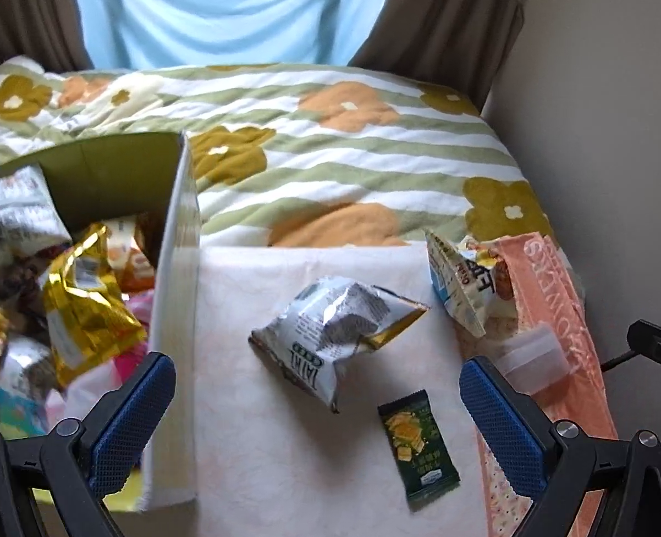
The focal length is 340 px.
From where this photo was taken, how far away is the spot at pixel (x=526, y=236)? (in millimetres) 442 mm.
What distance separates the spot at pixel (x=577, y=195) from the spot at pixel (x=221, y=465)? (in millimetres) 1044 mm.
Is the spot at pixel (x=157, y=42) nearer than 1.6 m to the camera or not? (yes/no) Yes.
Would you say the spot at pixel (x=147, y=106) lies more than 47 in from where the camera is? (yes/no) No.
